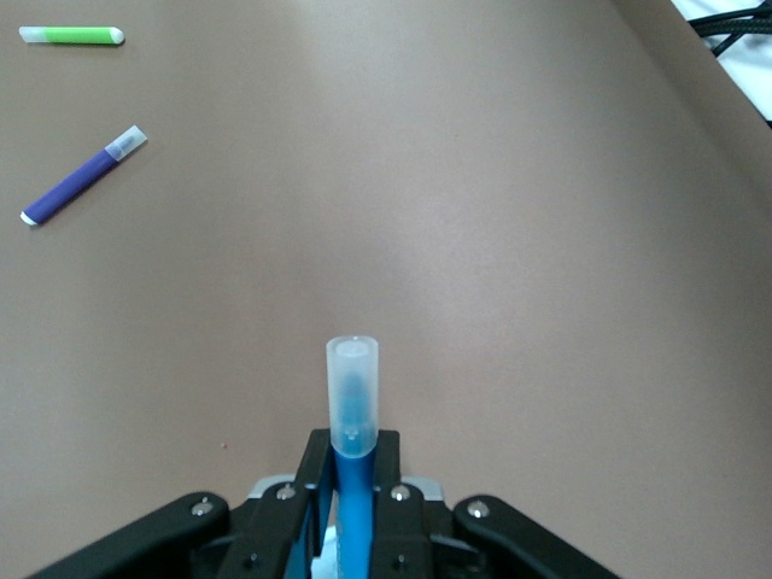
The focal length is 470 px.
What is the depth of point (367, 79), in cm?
41.4
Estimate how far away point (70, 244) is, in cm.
41.1
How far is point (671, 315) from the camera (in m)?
0.296
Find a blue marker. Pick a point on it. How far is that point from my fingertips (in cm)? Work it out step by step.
Where the fingertips would meet: pixel (358, 461), depth ≈ 16.4 cm
Blue marker: pixel (113, 153), depth ≈ 42.9 cm
Forward = object depth − fingertip depth = 42.9 − 16.4 = 26.5 cm
Right of the fingertips ≈ -24.4 cm
Down from the fingertips ≈ -18.7 cm
Distance = √(forward² + right² + down²) = √(26.5² + (-24.4)² + (-18.7)²) = 40.6 cm
